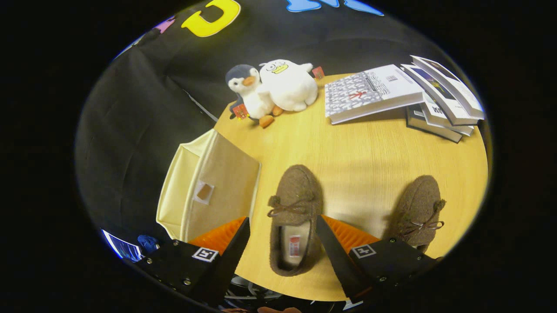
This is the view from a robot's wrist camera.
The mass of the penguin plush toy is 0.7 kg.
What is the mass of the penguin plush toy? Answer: 0.7 kg
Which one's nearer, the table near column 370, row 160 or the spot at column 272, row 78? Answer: table near column 370, row 160
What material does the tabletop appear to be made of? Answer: Light-coloured wood
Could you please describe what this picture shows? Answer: A wide-angle view shows a gripper over a light wooden table holding a pair of brown shoes, two plush toys, several books and a cream-coloured open container.
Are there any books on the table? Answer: Yes, there are.
